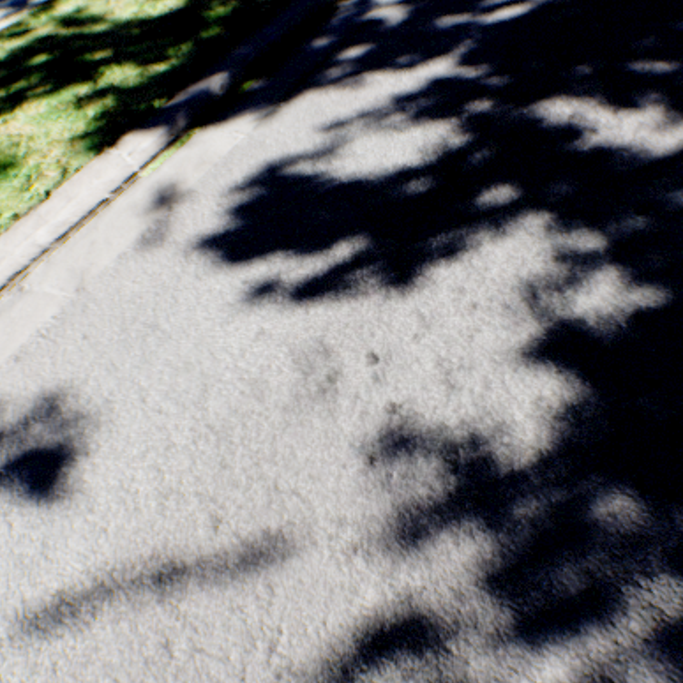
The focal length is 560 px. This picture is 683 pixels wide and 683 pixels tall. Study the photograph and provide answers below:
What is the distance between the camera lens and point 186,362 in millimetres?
2371

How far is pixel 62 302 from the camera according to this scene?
8.96ft

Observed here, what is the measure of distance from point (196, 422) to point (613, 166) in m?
2.17

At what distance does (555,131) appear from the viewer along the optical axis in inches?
109

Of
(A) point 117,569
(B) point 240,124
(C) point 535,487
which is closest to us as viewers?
(C) point 535,487

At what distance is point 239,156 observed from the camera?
316 cm

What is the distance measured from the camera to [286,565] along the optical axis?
70.8 inches

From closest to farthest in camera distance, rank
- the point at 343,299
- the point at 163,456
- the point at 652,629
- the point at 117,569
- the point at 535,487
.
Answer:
the point at 652,629, the point at 535,487, the point at 117,569, the point at 163,456, the point at 343,299

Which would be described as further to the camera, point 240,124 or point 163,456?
point 240,124

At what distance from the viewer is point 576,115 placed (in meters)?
2.82

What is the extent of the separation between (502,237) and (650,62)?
5.18ft

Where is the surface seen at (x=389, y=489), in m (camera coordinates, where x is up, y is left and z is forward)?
(-0.49, -0.17, 1.87)

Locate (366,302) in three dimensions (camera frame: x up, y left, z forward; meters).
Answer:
(0.16, -0.11, 2.36)

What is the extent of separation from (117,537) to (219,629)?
0.50m

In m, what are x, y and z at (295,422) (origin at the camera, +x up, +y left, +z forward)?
(-0.30, 0.16, 2.10)

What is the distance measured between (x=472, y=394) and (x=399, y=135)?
1.64m

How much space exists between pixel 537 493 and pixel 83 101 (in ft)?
11.1

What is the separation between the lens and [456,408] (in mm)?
1986

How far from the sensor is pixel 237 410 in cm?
218

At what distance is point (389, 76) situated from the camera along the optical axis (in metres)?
3.36

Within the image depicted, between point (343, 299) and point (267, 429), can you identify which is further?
point (343, 299)

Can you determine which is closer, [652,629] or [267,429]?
[652,629]

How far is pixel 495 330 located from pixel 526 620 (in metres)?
1.03
